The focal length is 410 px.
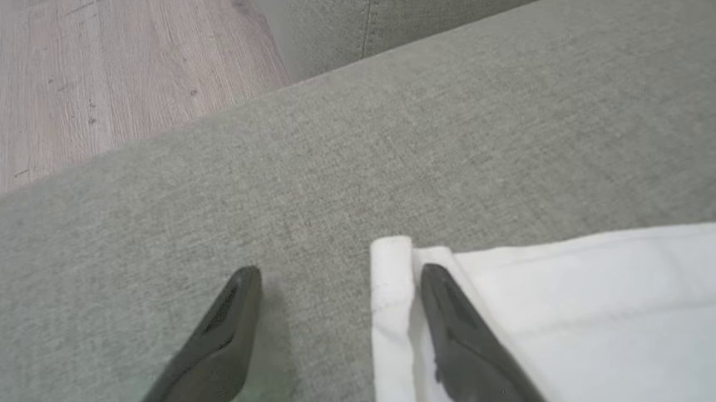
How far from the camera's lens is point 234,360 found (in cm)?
7.6

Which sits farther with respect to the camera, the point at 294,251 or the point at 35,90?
the point at 35,90

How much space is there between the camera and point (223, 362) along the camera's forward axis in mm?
72

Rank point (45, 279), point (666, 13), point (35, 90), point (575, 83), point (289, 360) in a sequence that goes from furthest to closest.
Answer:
1. point (35, 90)
2. point (666, 13)
3. point (575, 83)
4. point (45, 279)
5. point (289, 360)

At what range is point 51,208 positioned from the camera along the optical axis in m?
0.130

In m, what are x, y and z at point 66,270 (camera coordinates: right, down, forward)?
(-0.087, 0.020, 0.114)

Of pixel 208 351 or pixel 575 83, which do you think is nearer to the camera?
pixel 208 351

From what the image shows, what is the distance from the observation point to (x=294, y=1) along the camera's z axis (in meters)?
0.330

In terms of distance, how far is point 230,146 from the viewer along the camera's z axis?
13.6 centimetres

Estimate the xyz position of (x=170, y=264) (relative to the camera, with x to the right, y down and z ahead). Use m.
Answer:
(-0.054, 0.018, 0.112)

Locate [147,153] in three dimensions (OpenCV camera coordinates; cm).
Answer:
(-7.4, -1.7, 14.1)

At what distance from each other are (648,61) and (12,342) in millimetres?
215

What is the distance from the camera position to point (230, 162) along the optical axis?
0.132m

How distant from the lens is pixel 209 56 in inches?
26.08

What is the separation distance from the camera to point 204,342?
2.93 inches

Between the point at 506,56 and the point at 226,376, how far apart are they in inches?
5.38

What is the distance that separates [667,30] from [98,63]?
758 millimetres

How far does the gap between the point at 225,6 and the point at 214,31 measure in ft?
0.197

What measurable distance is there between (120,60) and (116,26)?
8.5 cm

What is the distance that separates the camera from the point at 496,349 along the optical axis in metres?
0.076

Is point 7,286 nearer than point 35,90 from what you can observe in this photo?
Yes

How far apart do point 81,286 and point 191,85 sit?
1.934 feet

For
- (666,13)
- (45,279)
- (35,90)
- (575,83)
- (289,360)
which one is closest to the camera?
(289,360)
